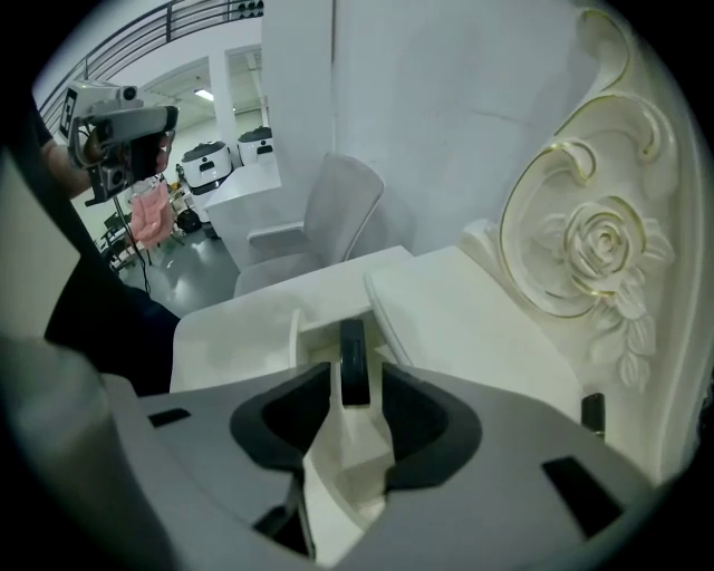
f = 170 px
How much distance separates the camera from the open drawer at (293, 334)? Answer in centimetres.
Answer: 13.1 cm
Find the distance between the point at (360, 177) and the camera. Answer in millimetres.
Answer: 351 mm
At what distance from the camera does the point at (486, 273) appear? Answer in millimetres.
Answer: 161 mm
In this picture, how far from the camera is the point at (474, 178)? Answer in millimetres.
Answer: 194 mm
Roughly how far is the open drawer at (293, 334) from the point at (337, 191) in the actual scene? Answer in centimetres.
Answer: 43.9 cm
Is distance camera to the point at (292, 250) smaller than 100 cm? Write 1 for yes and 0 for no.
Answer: 1
